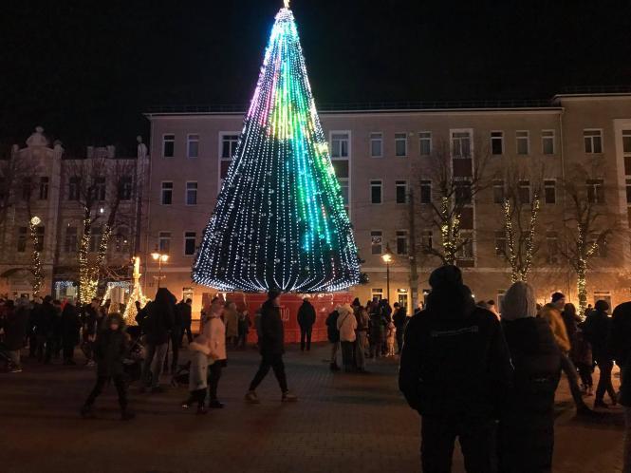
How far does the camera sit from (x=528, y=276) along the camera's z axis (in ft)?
130

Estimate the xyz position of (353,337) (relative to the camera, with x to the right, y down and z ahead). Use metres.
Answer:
(0.96, 2.55, 15.21)

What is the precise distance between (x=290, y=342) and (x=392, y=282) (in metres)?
18.0

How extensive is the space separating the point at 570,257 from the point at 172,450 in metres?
35.9

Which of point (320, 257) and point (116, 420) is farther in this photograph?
point (320, 257)

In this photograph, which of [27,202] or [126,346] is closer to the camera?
[126,346]

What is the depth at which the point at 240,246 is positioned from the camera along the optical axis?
2239 cm

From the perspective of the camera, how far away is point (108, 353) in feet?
30.3

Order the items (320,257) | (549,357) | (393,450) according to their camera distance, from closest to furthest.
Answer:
1. (549,357)
2. (393,450)
3. (320,257)

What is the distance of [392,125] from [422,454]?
132 ft

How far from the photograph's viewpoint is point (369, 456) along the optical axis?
22.9 feet

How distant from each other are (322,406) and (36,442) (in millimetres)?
4514

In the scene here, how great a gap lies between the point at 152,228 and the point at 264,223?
918 inches

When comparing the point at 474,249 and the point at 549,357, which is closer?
the point at 549,357

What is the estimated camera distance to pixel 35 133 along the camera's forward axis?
1800 inches

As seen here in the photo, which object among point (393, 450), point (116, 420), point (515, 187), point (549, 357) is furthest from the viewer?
point (515, 187)

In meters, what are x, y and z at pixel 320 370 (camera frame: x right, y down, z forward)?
(0.12, 3.46, 15.55)

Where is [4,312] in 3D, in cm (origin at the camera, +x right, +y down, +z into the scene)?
(-1002, 243, 1941)

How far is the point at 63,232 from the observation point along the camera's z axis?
44688mm

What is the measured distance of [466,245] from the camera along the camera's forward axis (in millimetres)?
41344

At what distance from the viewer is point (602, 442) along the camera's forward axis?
7.77 meters

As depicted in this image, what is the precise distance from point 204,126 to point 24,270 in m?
16.8

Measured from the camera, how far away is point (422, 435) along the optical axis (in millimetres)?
3961
